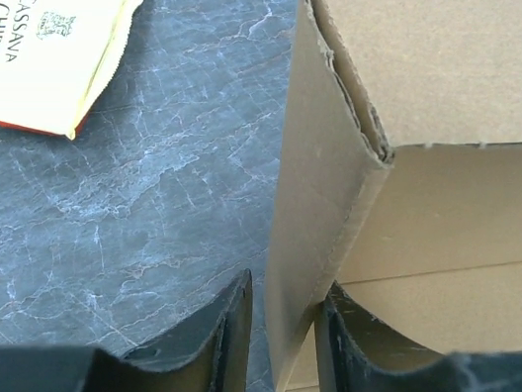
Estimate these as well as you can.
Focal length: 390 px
(1) To push the brown corrugated cardboard box at <382, 116> off the nearer of the photo's left and right edges, which side of it do I poke, right or left?
Solution: left
(2) Which border of the image, left or right, is nearer to the cream-and-red snack bag at <45, 50>?
Solution: left
(3) The brown corrugated cardboard box at <382, 116> would end up on which side, left or right, if the picture were turned through 360°?
Solution: right
